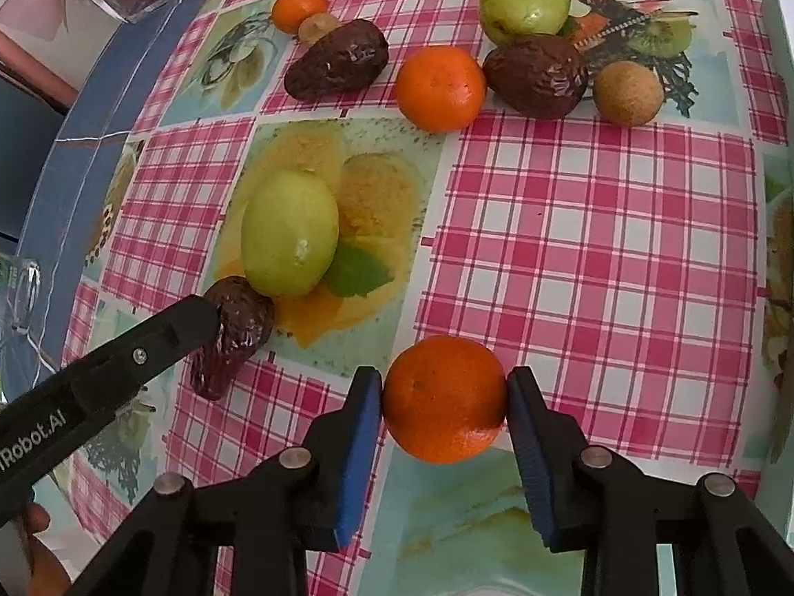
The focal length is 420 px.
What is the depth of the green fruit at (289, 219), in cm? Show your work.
Actual size ≈ 5.0 cm
Endpoints: (289, 169), (289, 300)
Apparent size = 300 − 169 = 131 px
Distance = focal length × actual size / apparent size = 420 × 5.0 / 131 = 16.0 cm
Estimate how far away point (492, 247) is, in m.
0.154
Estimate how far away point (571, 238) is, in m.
0.145
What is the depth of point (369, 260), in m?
0.168
